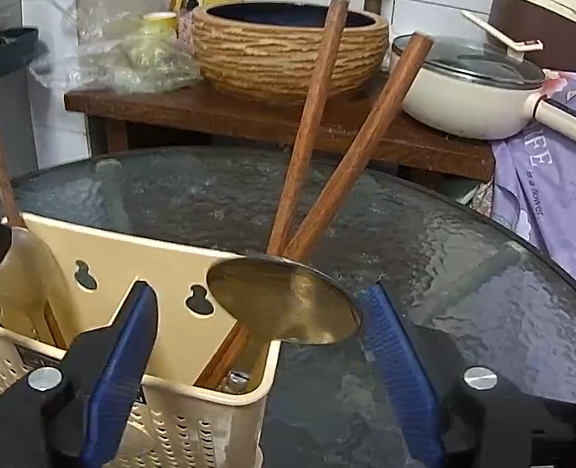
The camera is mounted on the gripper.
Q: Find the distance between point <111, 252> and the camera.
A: 203 millimeters
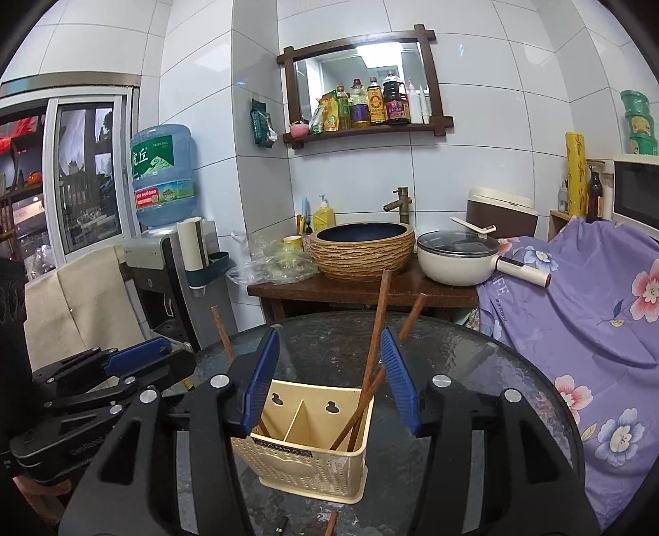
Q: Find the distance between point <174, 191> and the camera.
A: 773 millimeters
